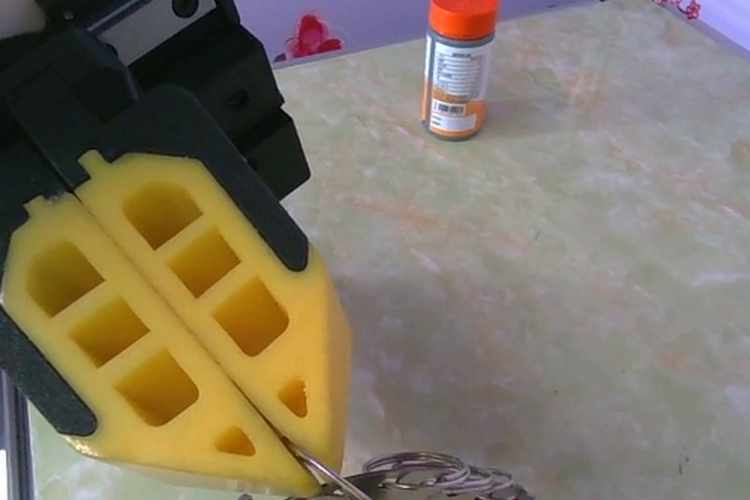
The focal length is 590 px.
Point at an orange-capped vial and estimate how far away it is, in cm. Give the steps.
Pixel: (464, 14)
Opposite edges: (425, 57), (490, 66)
Size in the image = sqrt((490 - 425)**2 + (66 - 57)**2) = 66 px
True size ~ 5.1 cm
Distance from the camera = focal length * true size / size in the image = 590 * 5.1 / 66 = 45.6 cm
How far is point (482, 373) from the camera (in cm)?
36.4
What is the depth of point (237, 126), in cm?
14.1
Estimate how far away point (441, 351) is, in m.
0.375
